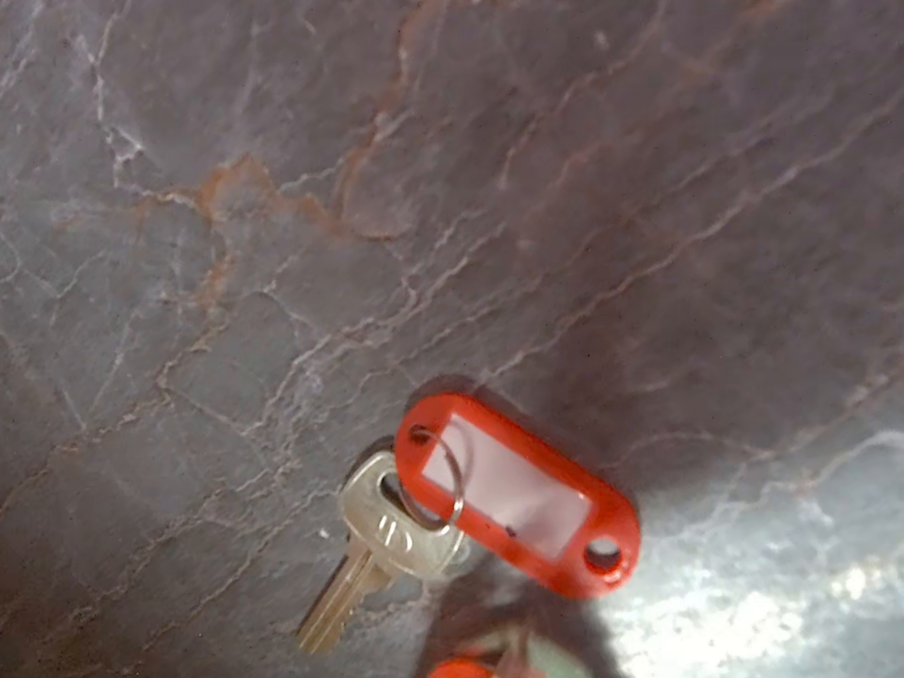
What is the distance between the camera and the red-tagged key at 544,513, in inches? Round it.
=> It's roughly 5 inches from the lens.
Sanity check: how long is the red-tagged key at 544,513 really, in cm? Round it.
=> It comes to about 5 centimeters.
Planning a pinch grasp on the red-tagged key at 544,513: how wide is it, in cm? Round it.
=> I'd estimate 2 centimeters.
